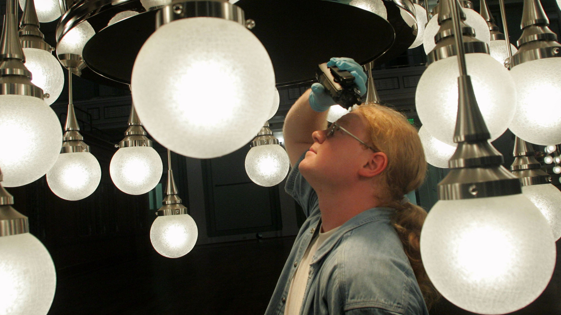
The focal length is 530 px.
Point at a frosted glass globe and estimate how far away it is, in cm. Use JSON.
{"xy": [200, 97], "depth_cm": 72.6}
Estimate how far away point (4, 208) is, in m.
0.962
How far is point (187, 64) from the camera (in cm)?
72.7
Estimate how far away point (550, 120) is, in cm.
122.3
